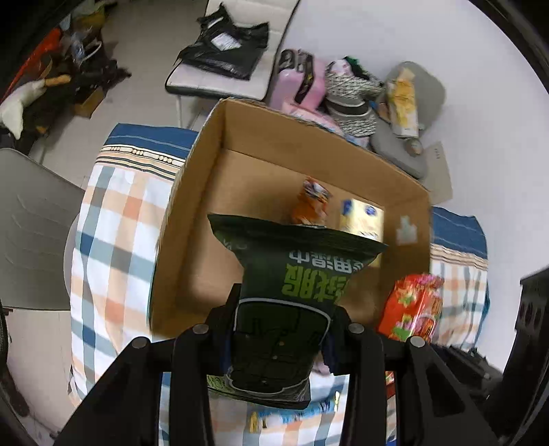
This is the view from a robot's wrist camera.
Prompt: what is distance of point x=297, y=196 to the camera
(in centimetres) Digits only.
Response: 29.5

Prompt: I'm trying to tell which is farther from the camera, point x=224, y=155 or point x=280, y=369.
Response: point x=224, y=155

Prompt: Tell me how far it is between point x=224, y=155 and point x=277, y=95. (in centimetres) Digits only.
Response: 71.3

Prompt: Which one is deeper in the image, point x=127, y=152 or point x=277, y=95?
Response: point x=277, y=95

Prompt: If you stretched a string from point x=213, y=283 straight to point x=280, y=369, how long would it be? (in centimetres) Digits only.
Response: 19.4

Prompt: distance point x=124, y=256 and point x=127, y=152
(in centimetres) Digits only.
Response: 16.1

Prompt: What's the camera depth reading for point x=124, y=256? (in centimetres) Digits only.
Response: 22.5

